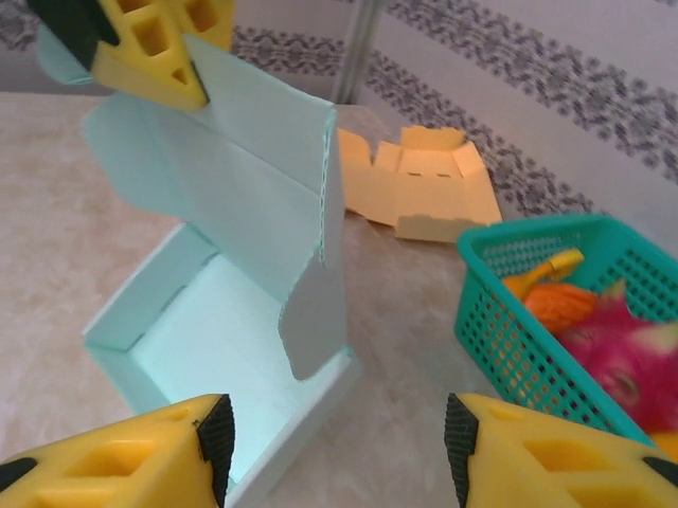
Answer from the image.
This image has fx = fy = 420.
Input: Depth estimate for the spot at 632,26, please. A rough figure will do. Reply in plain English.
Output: The depth of the spot at 632,26 is 0.44m.
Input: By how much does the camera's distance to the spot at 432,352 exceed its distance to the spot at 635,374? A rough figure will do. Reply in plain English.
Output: Relative to the camera, the spot at 432,352 is deeper than the spot at 635,374 by 0.08m.
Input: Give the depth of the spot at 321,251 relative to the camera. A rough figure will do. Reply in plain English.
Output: The range from the camera to the spot at 321,251 is 0.14m.
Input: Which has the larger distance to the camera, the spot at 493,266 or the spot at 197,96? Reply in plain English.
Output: Checking the spot at 493,266 against the spot at 197,96, the farther from the camera turns out to be the spot at 493,266.
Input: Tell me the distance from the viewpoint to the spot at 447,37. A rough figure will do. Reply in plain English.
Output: The camera is separated from the spot at 447,37 by 0.64m.
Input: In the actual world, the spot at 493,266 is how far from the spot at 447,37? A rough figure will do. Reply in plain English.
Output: From the spot at 493,266 to the spot at 447,37 it is 0.43m.
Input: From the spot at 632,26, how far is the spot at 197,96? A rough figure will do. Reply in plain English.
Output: Measured point to point, the spot at 632,26 and the spot at 197,96 are 0.50m apart.
